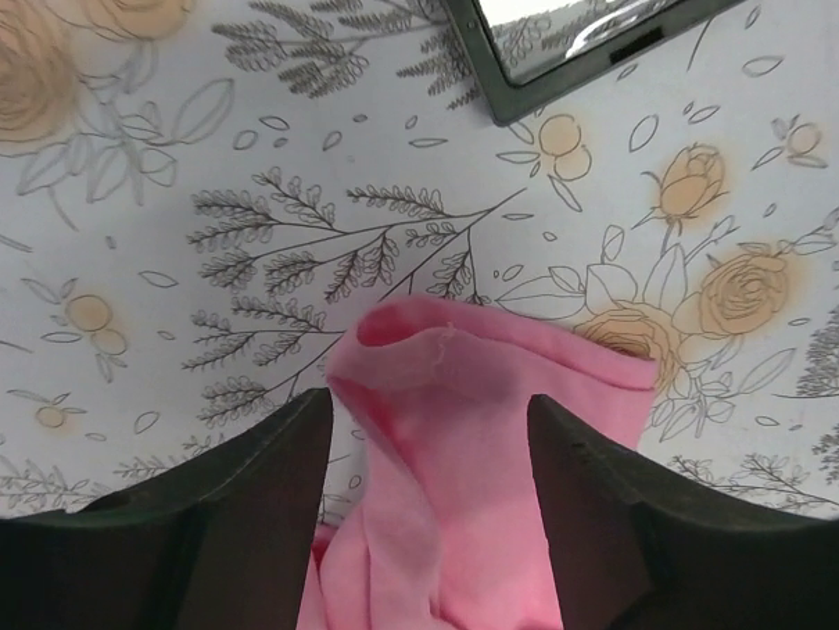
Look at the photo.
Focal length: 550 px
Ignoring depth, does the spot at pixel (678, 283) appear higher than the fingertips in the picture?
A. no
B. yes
B
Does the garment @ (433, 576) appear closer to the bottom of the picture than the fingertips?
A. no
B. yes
B
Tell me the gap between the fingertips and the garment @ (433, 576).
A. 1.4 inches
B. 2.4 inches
B
